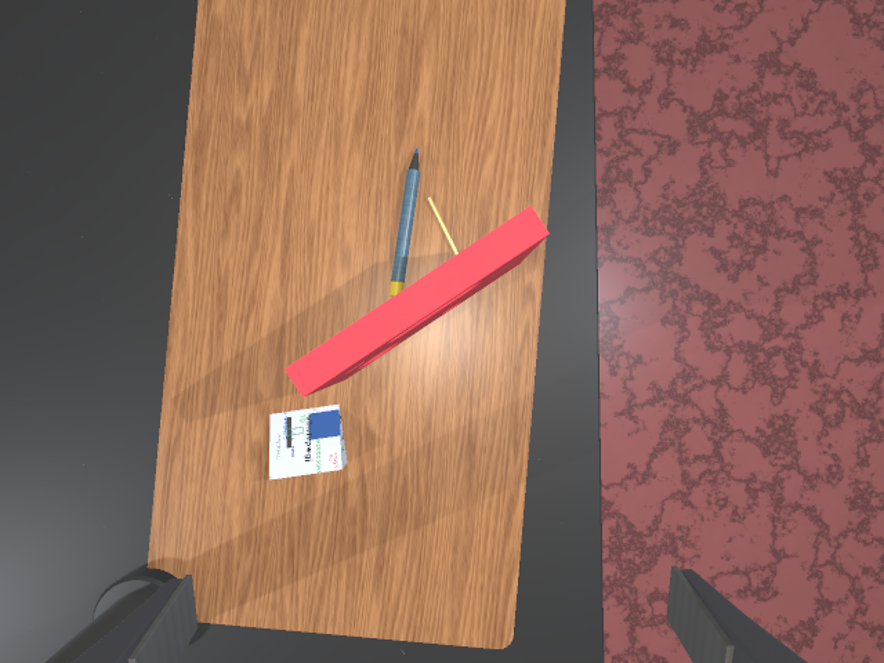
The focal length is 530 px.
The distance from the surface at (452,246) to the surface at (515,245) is 0.16 m.
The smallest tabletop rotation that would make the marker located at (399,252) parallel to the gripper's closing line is 81 deg.
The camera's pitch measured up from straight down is 1 deg.
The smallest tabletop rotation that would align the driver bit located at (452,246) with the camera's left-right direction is 64 deg.
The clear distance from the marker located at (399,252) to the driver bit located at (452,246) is 0.01 m.
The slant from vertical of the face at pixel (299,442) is 65 deg.
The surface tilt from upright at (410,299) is 90 deg.
